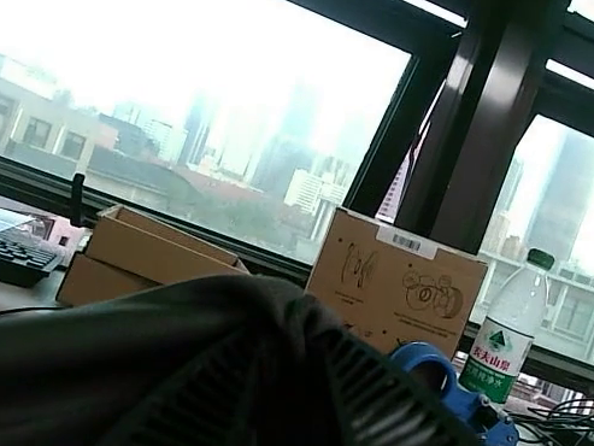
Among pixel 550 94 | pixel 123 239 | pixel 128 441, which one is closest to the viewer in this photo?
pixel 128 441

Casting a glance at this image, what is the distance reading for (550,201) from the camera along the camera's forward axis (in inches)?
32.99

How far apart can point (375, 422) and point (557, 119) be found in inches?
32.30

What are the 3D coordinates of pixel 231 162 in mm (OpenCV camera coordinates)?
(-98, -92, 835)

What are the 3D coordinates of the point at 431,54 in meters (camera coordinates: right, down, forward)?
(0.195, -0.243, 0.784)

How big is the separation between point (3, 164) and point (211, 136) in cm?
28.4

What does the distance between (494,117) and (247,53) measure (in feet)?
1.21

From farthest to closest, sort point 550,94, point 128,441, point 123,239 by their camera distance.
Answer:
point 550,94 → point 123,239 → point 128,441

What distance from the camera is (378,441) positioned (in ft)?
0.29

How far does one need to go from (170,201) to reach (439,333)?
1.483 ft

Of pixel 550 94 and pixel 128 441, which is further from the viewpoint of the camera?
pixel 550 94

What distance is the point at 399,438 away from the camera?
0.09 meters

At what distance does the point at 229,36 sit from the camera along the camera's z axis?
31.92 inches

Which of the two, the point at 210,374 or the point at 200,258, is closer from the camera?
the point at 210,374

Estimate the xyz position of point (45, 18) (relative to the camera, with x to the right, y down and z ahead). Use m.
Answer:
(-0.352, -0.286, 0.805)

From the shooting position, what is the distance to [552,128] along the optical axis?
2.694ft

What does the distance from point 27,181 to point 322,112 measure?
1.378 feet

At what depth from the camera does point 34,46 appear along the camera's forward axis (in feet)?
2.65

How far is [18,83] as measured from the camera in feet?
2.67

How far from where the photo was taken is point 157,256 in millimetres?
517

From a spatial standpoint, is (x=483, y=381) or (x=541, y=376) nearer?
(x=483, y=381)

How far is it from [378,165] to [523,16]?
26.9 cm

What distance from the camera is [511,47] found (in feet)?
2.18
